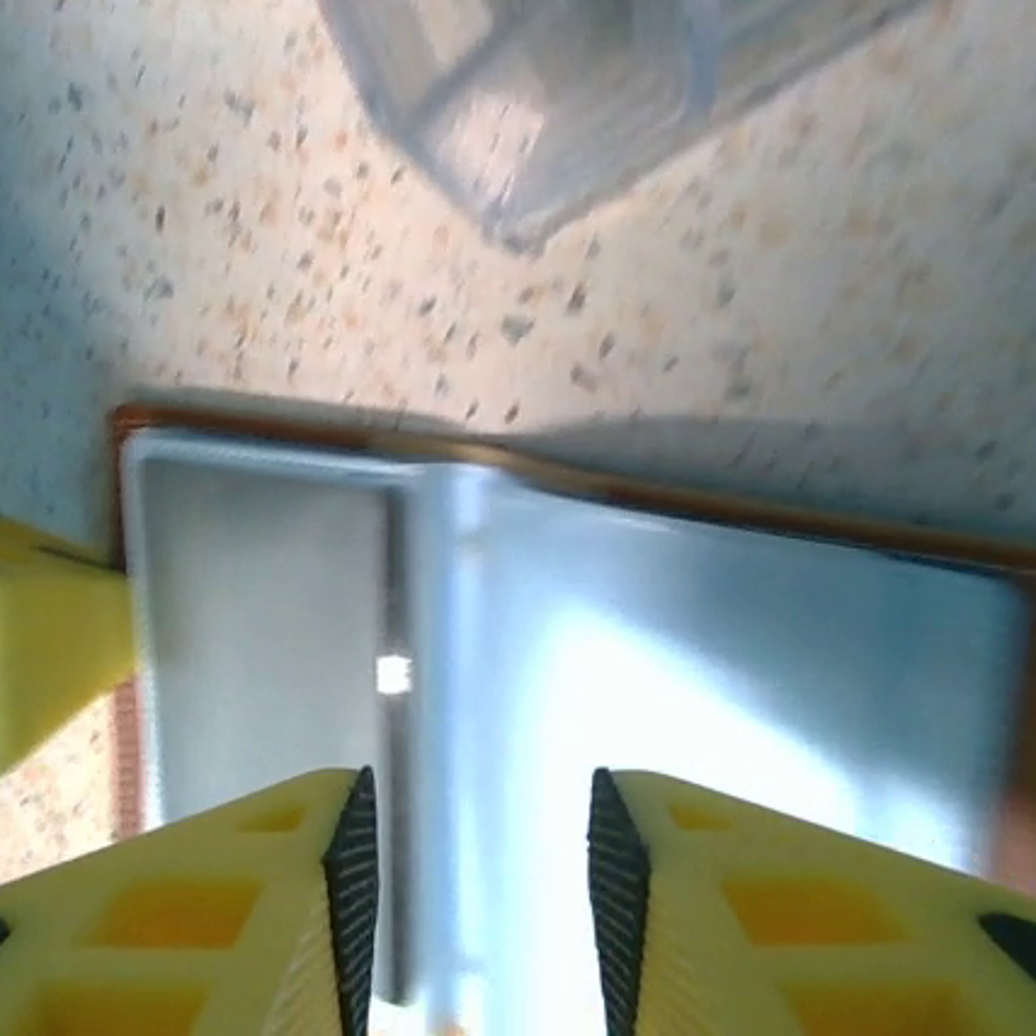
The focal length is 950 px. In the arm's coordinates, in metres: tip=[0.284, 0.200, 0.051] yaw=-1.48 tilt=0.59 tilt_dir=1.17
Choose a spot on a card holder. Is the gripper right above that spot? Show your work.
Card holder: at (661, 649)
Where the gripper would land: (637, 671)
Error right in the picture ~ 0.003 m
Error up in the picture ~ 0.004 m
Picture right, in the arm's axes = (cos(yaw), sin(yaw)) = (cos(-1.48), sin(-1.48)) = (0.091, -0.996)
Picture up, in the arm's axes = (-sin(yaw), cos(yaw)) = (0.996, 0.091)
Move = error right * picture right + error up * picture up = 0.003 * (0.091, -0.996) + 0.004 * (0.996, 0.091) = (0.004, -0.003) m
Goal = tip + move = (0.284, 0.200) + (0.004, -0.003) = (0.288, 0.197) m
Distance to move = sqrt(0.004**2 + (-0.003)**2) = 0.005 m
Lined up (within 0.02 m)? 0.005 < 0.02, so yes
